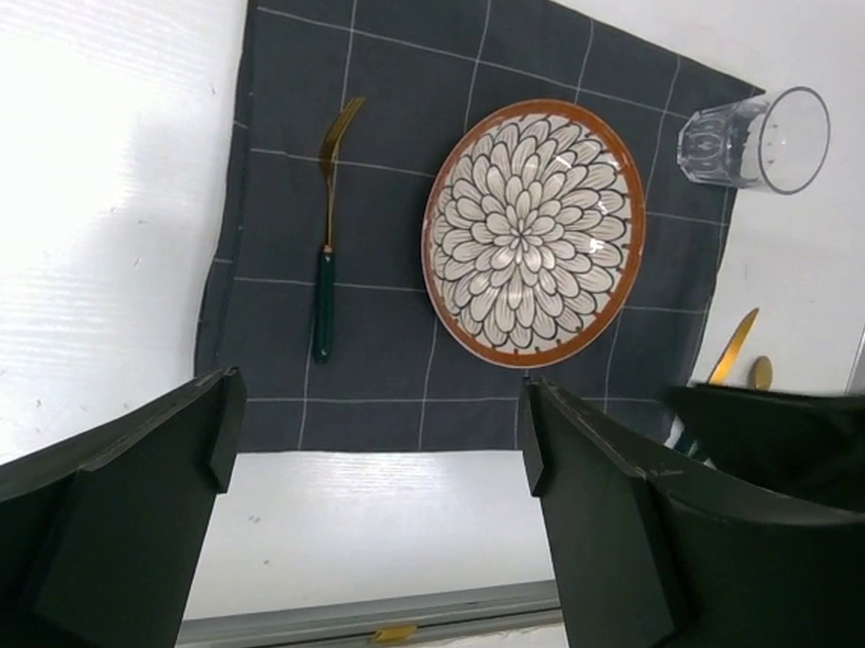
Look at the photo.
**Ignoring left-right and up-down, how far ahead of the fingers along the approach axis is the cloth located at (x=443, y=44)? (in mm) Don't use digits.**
three hundred forty-five millimetres

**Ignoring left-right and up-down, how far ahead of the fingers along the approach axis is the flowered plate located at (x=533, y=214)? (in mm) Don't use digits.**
two hundred ninety-five millimetres

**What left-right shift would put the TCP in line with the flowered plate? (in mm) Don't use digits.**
right by one hundred eleven millimetres

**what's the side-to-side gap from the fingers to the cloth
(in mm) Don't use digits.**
right by thirty-three millimetres

